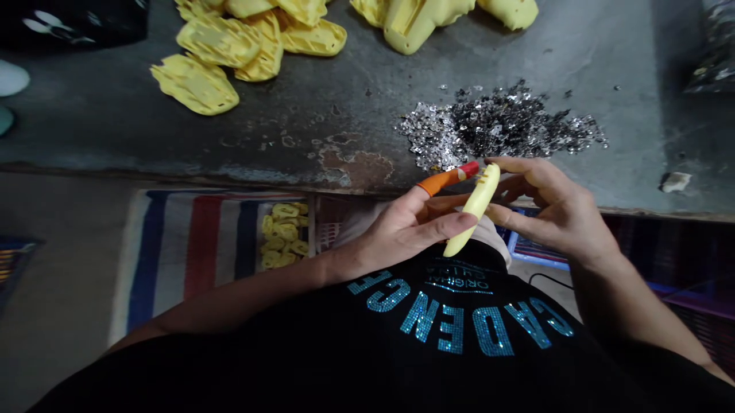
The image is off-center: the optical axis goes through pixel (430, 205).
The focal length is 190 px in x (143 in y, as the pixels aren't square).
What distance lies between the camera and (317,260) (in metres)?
0.167

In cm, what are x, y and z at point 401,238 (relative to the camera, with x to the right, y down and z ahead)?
(-2.3, 3.5, 14.6)

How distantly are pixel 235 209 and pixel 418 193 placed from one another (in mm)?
1005

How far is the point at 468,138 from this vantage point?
0.244 metres

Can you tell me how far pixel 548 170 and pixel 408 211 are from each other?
12.2cm

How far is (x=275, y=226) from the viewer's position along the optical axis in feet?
2.859

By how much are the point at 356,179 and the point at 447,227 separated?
16.5 cm

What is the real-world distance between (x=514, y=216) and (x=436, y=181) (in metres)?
0.081

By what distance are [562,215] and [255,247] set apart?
1196mm

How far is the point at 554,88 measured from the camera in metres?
0.276

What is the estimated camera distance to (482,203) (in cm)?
15.2

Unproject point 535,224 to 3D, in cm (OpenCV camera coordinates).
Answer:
(8.8, 2.2, 15.6)

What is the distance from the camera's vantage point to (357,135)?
249 mm

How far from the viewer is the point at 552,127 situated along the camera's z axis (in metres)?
0.263

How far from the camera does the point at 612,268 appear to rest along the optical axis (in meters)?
0.156

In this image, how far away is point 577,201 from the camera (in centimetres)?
14.2

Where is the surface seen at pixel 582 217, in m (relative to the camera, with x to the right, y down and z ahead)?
(0.117, 0.013, 0.143)
